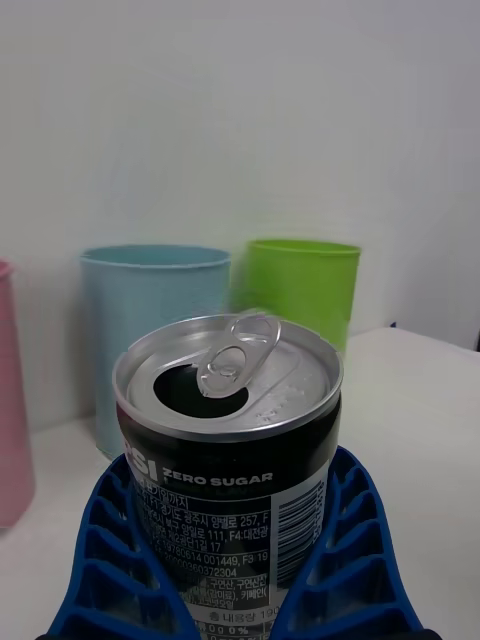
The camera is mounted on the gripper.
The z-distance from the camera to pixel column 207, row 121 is 0.516 m.
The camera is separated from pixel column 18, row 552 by 0.322 m.
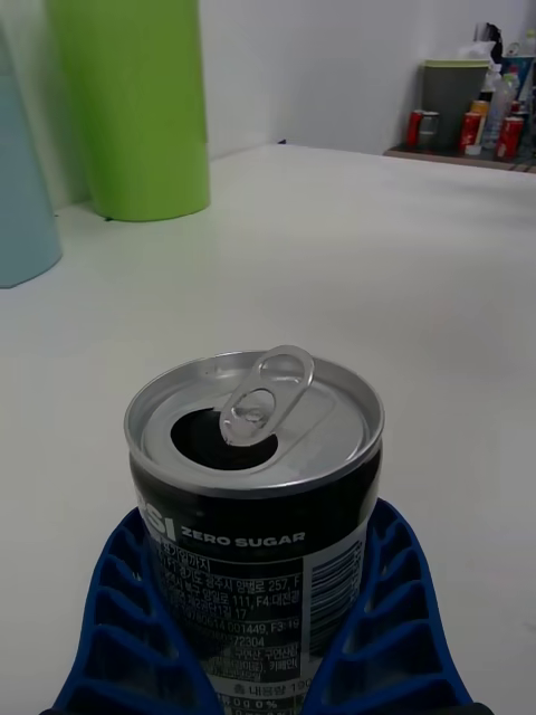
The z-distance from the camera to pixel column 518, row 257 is 0.412 m.
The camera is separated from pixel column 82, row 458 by 0.223 m.
